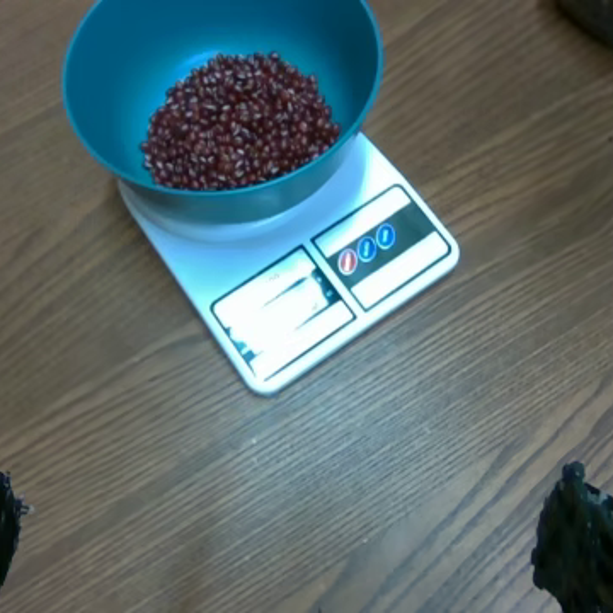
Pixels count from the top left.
- Depth estimate for the blue bowl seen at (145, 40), please. Use centimeters. No need to be exact. Format: JSON
- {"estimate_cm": 33}
- Depth estimate for the white scale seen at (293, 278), please. Use centimeters. No need to be exact. Format: JSON
- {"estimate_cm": 33}
- Is the closest approach of the TCP's axis to the white scale within 2.7 centimeters? Format: JSON
- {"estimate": false}
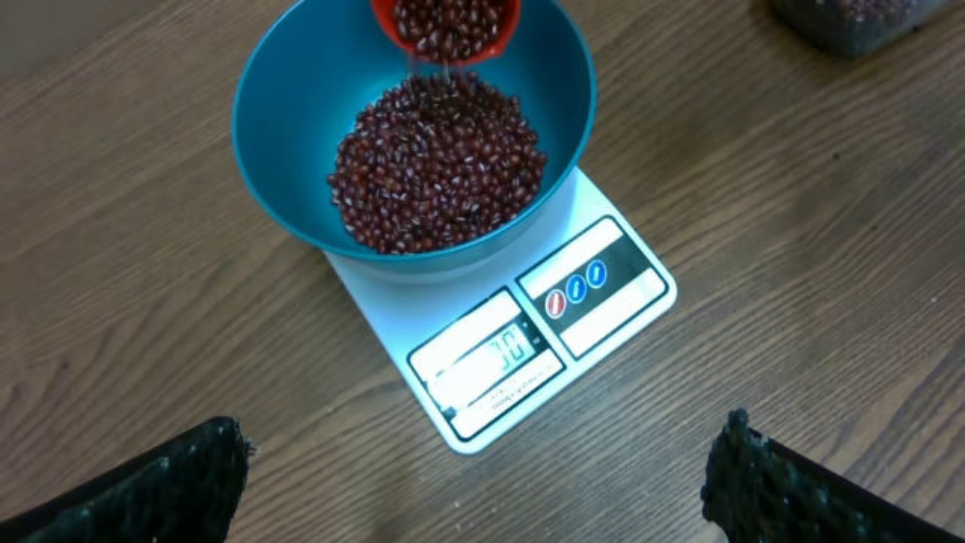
- Depth estimate for the scoop seen at (493, 53), please. Use centimeters. No need to be exact. Format: JSON
- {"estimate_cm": 21}
- Depth estimate for the blue bowl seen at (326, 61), please. Use centimeters. No need to be exact. Format: JSON
- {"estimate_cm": 27}
- Is the closest approach of the TCP's axis to the blue bowl within 5 centimeters? Format: JSON
- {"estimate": false}
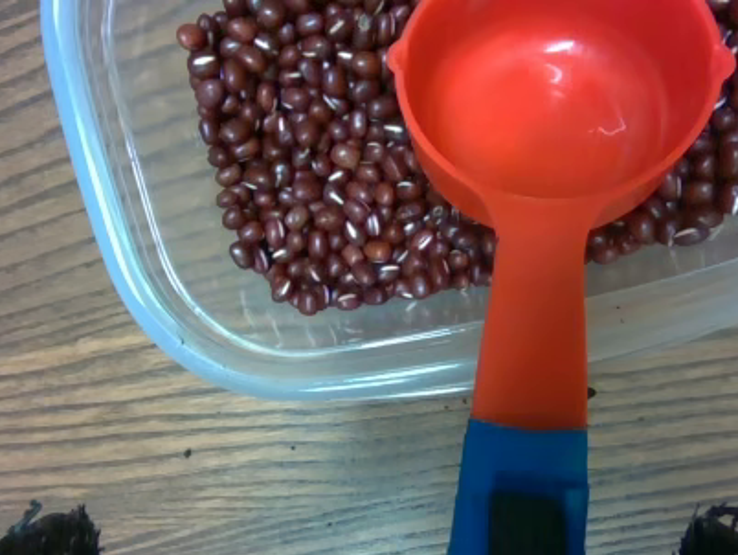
- Depth estimate for the bright orange-red plastic scoop, please. Use centimeters. No need to be exact. Format: JSON
- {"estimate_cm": 14}
- Is the closest approach of the TCP's axis to the bright orange-red plastic scoop within 5.1 centimeters? Format: JSON
- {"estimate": false}
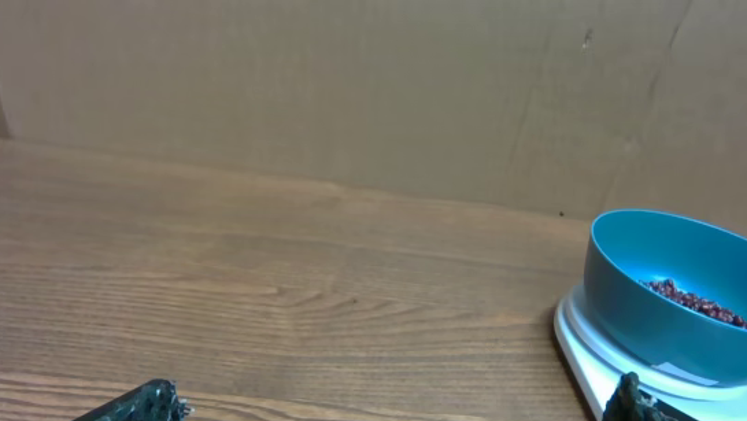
- Depth estimate for the blue bowl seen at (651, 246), please. Use centimeters. No need to be exact. Format: JSON
- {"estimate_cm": 40}
